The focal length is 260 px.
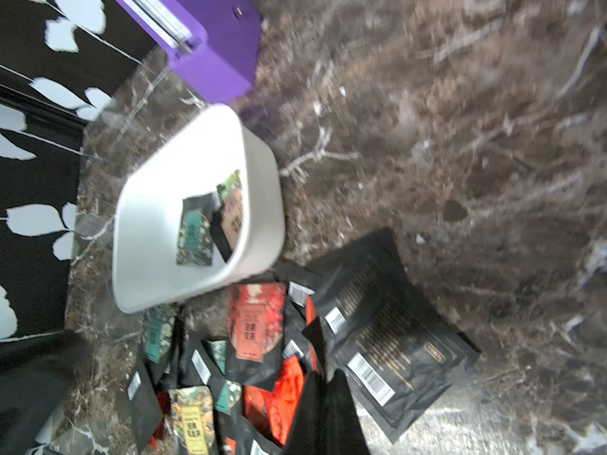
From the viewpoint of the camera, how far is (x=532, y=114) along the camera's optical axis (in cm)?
16.0

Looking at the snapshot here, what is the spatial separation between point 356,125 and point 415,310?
0.160m

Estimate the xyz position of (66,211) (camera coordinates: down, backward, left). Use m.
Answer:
(-0.038, -0.684, 0.589)

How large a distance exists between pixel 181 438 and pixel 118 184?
0.458 meters

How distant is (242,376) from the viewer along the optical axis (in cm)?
25.1

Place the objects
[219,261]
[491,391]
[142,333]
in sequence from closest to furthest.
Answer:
[491,391] → [219,261] → [142,333]

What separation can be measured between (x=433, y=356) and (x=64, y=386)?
20.4 cm

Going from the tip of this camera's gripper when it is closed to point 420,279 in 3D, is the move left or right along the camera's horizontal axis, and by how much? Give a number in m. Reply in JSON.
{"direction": "right", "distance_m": 0.080}

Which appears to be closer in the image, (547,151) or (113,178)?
(547,151)

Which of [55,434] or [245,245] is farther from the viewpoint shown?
[55,434]

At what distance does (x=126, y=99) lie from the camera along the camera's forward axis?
1.952 ft

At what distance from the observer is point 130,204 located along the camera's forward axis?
353 mm

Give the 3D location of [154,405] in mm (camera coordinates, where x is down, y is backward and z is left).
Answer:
(202, -318, 179)

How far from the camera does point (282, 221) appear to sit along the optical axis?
0.851ft

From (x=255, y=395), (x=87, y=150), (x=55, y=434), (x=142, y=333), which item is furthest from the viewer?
(x=87, y=150)

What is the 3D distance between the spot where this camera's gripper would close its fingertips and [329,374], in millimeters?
111

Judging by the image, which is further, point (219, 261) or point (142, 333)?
point (142, 333)

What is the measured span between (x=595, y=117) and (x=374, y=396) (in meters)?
0.223

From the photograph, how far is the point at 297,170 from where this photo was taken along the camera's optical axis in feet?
0.892

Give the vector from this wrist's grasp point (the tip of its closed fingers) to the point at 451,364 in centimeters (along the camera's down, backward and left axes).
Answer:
(3.4, -7.0, -9.3)

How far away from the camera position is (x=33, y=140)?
671mm

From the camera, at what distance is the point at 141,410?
1.094ft

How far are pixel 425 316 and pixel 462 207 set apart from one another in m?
0.077

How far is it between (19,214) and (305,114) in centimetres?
73.2

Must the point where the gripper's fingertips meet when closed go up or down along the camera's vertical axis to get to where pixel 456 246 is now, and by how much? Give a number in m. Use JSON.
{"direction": "up", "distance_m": 0.040}

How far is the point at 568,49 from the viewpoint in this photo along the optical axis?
6.05 inches

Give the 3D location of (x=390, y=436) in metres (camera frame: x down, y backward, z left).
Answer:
(0.142, -0.178, -0.064)
